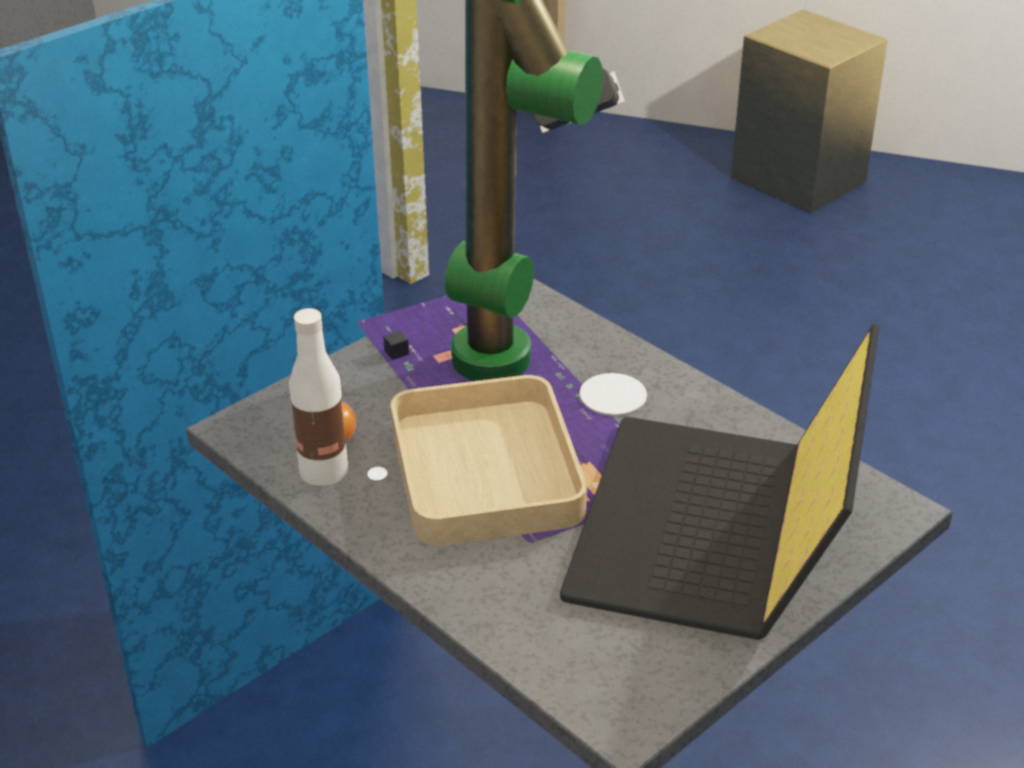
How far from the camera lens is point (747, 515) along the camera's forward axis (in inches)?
69.99

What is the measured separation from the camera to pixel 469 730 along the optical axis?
8.813 feet

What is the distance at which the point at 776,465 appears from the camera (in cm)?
185.1

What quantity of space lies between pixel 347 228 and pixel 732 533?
3.176ft

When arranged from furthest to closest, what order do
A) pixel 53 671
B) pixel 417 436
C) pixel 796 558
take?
1. pixel 53 671
2. pixel 417 436
3. pixel 796 558

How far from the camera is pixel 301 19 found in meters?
2.193

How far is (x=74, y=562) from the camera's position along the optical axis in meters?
3.040

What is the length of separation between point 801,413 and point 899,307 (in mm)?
531

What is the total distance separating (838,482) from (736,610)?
7.60 inches

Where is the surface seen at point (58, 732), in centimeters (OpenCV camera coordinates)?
(-81.1, 62.3, 268.8)

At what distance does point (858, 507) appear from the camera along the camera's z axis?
71.20 inches

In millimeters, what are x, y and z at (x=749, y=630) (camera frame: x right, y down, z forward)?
(258, 267, 1630)

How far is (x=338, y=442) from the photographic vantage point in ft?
5.976

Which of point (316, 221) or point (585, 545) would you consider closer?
point (585, 545)

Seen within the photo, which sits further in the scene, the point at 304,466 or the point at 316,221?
the point at 316,221

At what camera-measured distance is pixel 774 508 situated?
178.9 centimetres

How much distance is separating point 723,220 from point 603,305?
0.542 m

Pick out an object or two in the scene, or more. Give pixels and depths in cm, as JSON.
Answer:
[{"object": "laptop", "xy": [720, 515], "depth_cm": 177.8}, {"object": "cube", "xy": [396, 345], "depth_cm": 204.5}]
